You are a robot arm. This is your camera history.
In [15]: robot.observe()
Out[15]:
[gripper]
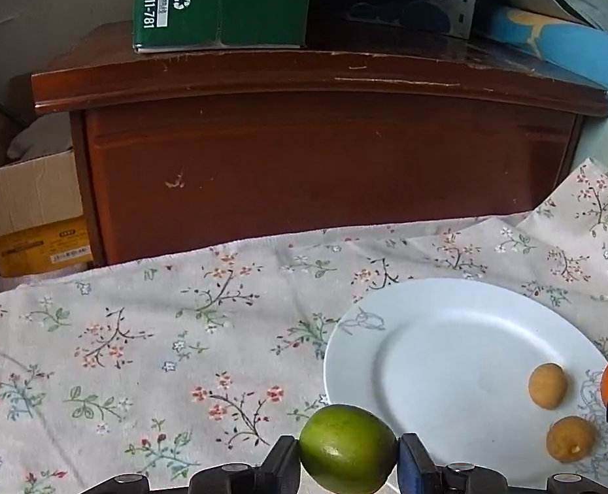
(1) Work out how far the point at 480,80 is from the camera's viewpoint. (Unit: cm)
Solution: 35.8cm
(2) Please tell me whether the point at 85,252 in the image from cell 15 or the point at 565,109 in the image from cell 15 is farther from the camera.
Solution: The point at 85,252 in the image from cell 15
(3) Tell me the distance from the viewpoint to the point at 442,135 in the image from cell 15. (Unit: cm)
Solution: 39.6cm
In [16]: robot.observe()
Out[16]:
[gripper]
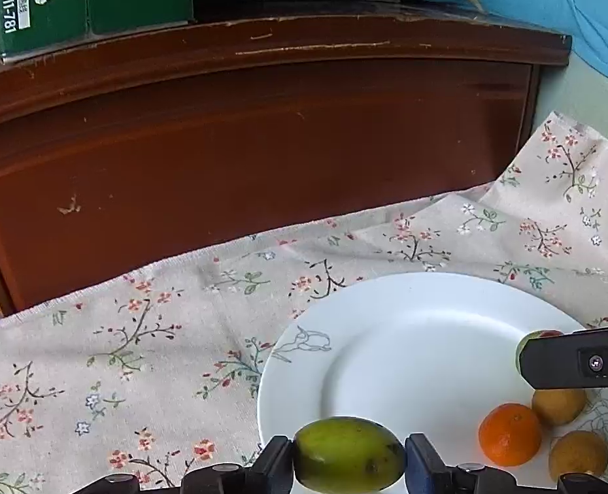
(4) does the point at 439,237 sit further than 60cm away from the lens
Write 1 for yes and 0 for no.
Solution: 0
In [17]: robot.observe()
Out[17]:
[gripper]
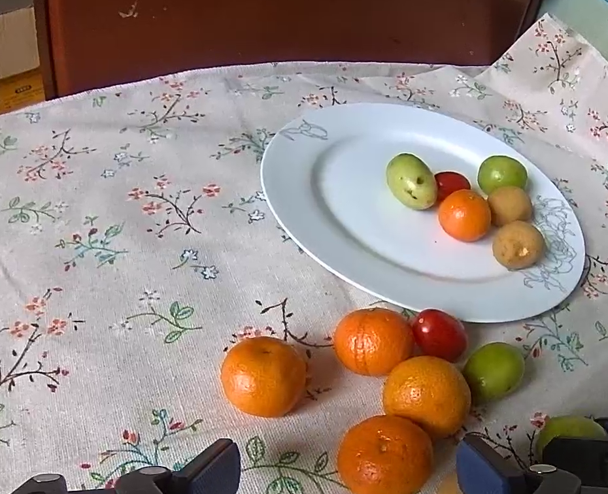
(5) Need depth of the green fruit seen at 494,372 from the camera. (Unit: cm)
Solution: 19.2cm
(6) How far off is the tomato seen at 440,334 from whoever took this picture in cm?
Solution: 19.7cm
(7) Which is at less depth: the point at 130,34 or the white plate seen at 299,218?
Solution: The white plate seen at 299,218
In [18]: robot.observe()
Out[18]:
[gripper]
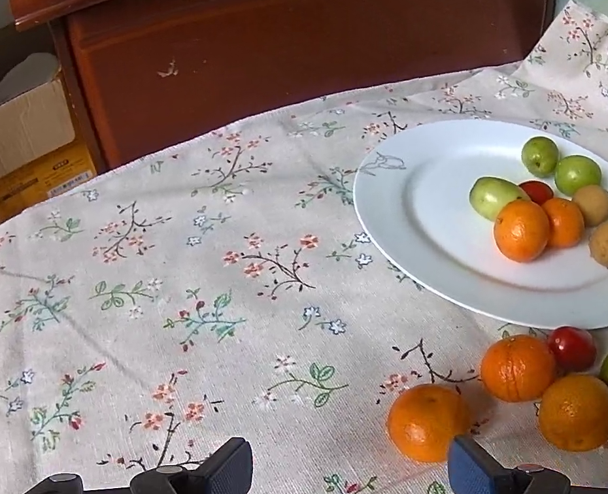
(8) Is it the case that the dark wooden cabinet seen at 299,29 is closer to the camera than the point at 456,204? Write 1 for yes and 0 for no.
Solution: 0
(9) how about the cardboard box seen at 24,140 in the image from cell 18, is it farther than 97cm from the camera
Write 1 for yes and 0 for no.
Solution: 0
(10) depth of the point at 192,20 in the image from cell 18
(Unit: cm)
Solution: 32.1cm
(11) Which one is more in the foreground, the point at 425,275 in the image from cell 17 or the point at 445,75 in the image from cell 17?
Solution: The point at 425,275 in the image from cell 17
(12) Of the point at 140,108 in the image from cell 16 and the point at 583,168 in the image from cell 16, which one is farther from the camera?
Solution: The point at 583,168 in the image from cell 16
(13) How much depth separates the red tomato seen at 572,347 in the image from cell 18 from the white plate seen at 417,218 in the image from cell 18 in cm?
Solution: 9.7cm
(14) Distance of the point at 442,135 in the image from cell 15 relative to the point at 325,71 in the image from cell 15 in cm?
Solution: 12.7cm
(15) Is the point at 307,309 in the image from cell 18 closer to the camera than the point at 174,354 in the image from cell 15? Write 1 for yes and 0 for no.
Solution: 1
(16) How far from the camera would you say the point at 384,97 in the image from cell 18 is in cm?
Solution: 41.5cm
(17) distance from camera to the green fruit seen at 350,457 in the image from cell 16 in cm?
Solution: 13.2cm
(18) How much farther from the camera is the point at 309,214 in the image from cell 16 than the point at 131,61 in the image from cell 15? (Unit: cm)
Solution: 8.1cm
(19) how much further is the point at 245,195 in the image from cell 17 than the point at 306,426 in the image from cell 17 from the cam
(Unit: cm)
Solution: 10.3cm
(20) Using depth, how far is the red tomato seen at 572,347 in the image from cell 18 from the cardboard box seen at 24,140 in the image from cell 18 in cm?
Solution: 49.0cm
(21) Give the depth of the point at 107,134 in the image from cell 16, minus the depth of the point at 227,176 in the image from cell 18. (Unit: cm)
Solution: -7.0cm
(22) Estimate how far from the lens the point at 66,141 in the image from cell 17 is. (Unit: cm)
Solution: 31.4cm
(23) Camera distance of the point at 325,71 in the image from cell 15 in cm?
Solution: 32.5cm
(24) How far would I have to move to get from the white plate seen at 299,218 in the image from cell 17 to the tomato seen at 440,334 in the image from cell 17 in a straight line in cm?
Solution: 9.7cm
